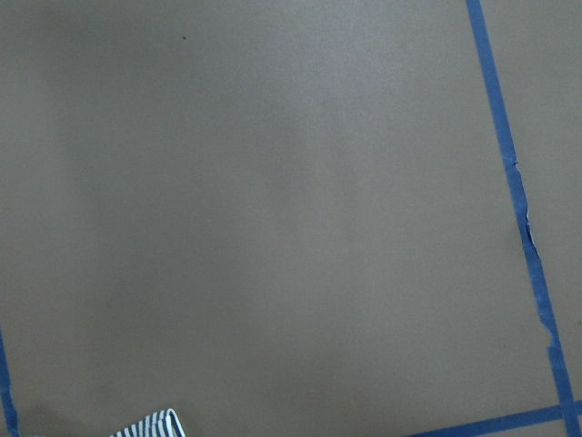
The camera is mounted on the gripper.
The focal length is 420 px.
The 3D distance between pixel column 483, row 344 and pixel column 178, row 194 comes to 24.4 cm.
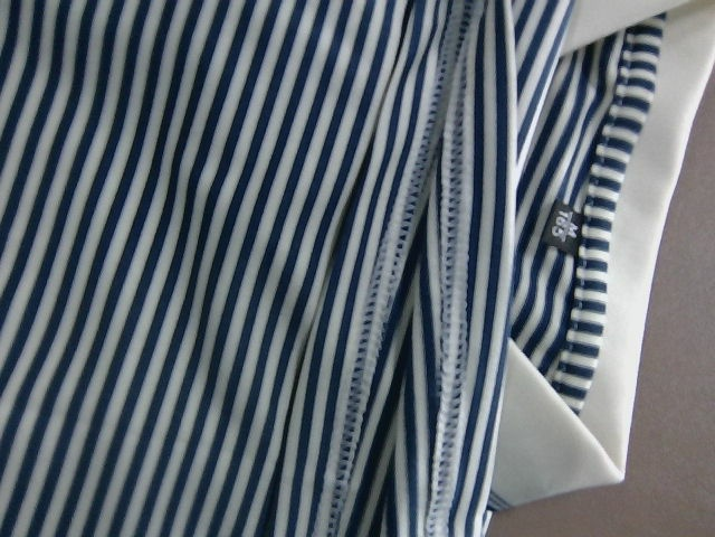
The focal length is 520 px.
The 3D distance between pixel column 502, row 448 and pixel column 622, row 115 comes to 11.1 cm.
